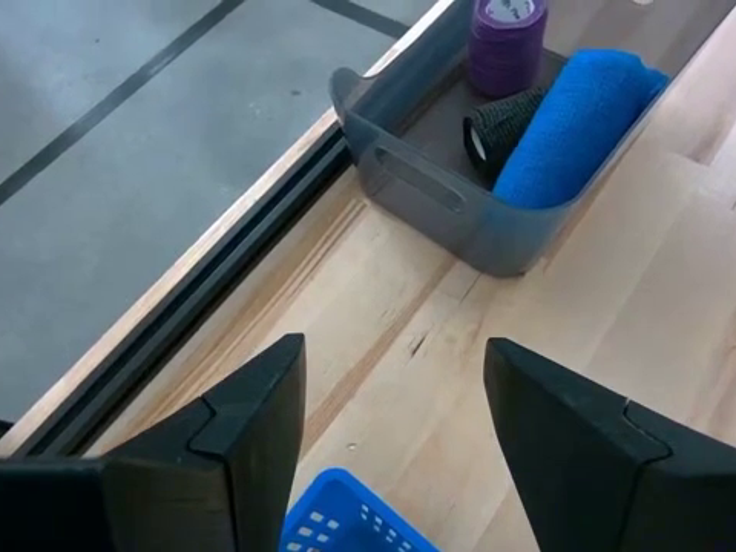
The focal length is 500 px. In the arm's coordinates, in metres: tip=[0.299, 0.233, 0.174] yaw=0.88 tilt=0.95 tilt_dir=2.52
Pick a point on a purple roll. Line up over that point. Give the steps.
Purple roll: pixel (508, 40)
Where the gripper would land: (405, 503)
Offset right in the image ≈ 0.079 m
Offset up in the image ≈ 0.245 m
Image right, in the arm's axes = (cos(yaw), sin(yaw)) = (cos(0.88), sin(0.88)) = (0.637, 0.771)
Image up, in the arm's axes = (-sin(yaw), cos(yaw)) = (-0.771, 0.637)
Move = offset right × image right + offset up × image up = 0.079 × (0.637, 0.771) + 0.245 × (-0.771, 0.637) = (-0.139, 0.217) m
New position = tip + move = (0.299, 0.233) + (-0.139, 0.217) = (0.160, 0.450) m
Distance to move = √((-0.139)² + 0.217²) = 0.258 m
Already lined up (within 0.02 m)? 0.258 ≥ 0.02, so no
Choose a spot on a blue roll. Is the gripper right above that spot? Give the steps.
Blue roll: pixel (574, 123)
Where the gripper would land: (405, 503)
Offset right in the image ≈ 0.095 m
Offset up in the image ≈ 0.159 m
Image right, in the arm's axes = (cos(yaw), sin(yaw)) = (cos(0.88), sin(0.88)) = (0.637, 0.771)
Image up, in the arm's axes = (-sin(yaw), cos(yaw)) = (-0.771, 0.637)
Move = offset right × image right + offset up × image up = 0.095 × (0.637, 0.771) + 0.159 × (-0.771, 0.637) = (-0.062, 0.175) m
New position = tip + move = (0.299, 0.233) + (-0.062, 0.175) = (0.237, 0.408) m
Distance to move = √((-0.062)² + 0.175²) = 0.186 m
Lined up (within 0.02 m)? 0.186 ≥ 0.02, so no
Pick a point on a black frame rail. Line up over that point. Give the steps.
Black frame rail: pixel (239, 230)
Where the gripper would land: (405, 503)
Offset right in the image ≈ -0.090 m
Offset up in the image ≈ 0.150 m
Image right, in the arm's axes = (cos(yaw), sin(yaw)) = (cos(0.88), sin(0.88)) = (0.637, 0.771)
Image up, in the arm's axes = (-sin(yaw), cos(yaw)) = (-0.771, 0.637)
Move = offset right × image right + offset up × image up = -0.090 × (0.637, 0.771) + 0.150 × (-0.771, 0.637) = (-0.173, 0.026) m
New position = tip + move = (0.299, 0.233) + (-0.173, 0.026) = (0.126, 0.259) m
Distance to move = √((-0.173)² + 0.026²) = 0.175 m
Already lined up (within 0.02 m)? 0.175 ≥ 0.02, so no
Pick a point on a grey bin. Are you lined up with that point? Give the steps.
Grey bin: pixel (462, 207)
Where the gripper would land: (405, 503)
Offset right in the image ≈ 0.036 m
Offset up in the image ≈ 0.119 m
Image right, in the arm's axes = (cos(yaw), sin(yaw)) = (cos(0.88), sin(0.88)) = (0.637, 0.771)
Image up, in the arm's axes = (-sin(yaw), cos(yaw)) = (-0.771, 0.637)
Move = offset right × image right + offset up × image up = 0.036 × (0.637, 0.771) + 0.119 × (-0.771, 0.637) = (-0.069, 0.104) m
New position = tip + move = (0.299, 0.233) + (-0.069, 0.104) = (0.230, 0.337) m
Distance to move = √((-0.069)² + 0.104²) = 0.125 m
Lined up (within 0.02 m)? 0.125 ≥ 0.02, so no
